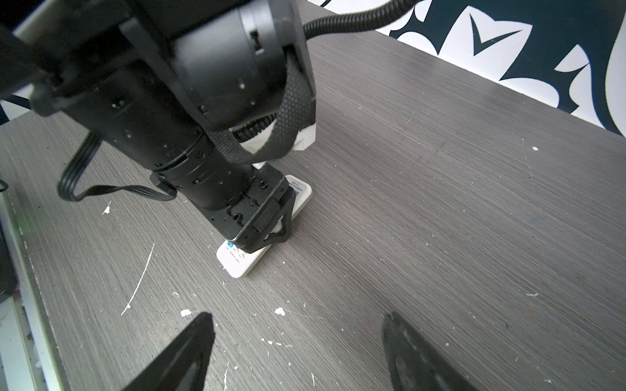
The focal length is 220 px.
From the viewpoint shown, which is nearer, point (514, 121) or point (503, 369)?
point (503, 369)

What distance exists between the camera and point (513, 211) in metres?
0.281

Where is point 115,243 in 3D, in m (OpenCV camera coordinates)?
(-0.241, 0.056, 0.290)

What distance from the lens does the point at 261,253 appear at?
25.6cm

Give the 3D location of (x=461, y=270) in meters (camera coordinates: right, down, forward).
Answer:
(0.187, 0.078, 0.251)

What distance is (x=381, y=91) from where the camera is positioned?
1.311 ft

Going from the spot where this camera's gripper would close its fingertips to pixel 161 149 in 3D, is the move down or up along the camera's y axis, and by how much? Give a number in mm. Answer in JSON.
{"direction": "up", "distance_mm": 76}

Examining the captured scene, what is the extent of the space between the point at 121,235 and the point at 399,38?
640 millimetres

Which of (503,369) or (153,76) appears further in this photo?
(503,369)

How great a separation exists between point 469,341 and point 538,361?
0.197 ft

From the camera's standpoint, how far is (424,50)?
476 millimetres

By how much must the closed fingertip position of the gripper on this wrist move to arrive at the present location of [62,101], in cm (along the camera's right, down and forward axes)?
(-10.2, -9.0, 0.1)

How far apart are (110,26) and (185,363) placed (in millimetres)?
113

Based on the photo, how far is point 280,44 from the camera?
0.084m

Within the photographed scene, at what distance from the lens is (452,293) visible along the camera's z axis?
9.45 inches

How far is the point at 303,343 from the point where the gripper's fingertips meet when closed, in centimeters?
15.9

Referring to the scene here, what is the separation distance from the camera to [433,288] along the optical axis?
243 mm

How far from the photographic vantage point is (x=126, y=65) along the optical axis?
0.313 ft

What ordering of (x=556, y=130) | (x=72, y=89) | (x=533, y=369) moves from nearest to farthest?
1. (x=72, y=89)
2. (x=533, y=369)
3. (x=556, y=130)

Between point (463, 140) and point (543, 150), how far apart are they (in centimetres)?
10.8

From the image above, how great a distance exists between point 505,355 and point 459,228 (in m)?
0.123

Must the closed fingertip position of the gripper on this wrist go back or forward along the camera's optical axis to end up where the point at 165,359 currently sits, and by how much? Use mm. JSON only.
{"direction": "back", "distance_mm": 27}

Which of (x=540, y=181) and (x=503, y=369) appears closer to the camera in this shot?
(x=503, y=369)

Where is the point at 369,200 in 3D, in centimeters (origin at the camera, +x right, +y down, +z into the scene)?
(9.7, 0.4, 29.8)

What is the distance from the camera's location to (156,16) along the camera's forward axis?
0.082 meters

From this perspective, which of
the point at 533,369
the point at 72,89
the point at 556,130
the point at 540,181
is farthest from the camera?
the point at 556,130

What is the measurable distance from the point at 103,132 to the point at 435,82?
1.597 feet
